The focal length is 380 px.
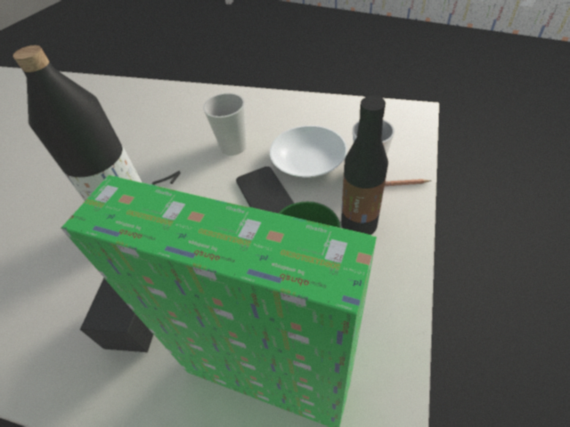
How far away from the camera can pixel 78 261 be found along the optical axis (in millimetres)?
618

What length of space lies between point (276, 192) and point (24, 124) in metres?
0.659

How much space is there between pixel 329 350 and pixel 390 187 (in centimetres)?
46.8

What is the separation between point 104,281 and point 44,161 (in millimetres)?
438

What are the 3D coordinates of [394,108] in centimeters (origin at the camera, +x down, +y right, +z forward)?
(-22.6, 23.6, 81.4)

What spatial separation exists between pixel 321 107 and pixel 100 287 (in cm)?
57.8

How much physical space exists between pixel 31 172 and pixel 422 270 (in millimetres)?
775

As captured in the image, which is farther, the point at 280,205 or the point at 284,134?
the point at 284,134

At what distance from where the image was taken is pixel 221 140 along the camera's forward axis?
72.8 centimetres

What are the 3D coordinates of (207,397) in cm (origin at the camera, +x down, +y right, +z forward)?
(22.9, -9.6, 46.9)

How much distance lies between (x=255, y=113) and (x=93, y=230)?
64.3cm

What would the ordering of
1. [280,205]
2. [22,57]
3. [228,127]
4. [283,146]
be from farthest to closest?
[283,146], [228,127], [280,205], [22,57]

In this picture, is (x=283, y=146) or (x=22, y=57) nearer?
(x=22, y=57)

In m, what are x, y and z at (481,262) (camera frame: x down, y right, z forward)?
(0.172, 0.685, 1.316)

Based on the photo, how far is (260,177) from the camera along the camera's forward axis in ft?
2.296

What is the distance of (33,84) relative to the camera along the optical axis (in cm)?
43.8

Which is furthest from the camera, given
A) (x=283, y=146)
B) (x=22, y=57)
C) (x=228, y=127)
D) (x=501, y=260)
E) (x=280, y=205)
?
(x=501, y=260)

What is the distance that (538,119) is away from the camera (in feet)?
5.831

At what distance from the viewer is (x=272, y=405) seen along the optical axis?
1.492ft

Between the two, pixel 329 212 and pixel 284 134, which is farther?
pixel 284 134

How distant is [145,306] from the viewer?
12.78 inches

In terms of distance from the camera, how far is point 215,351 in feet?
1.177

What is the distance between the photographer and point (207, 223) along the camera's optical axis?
0.245 metres
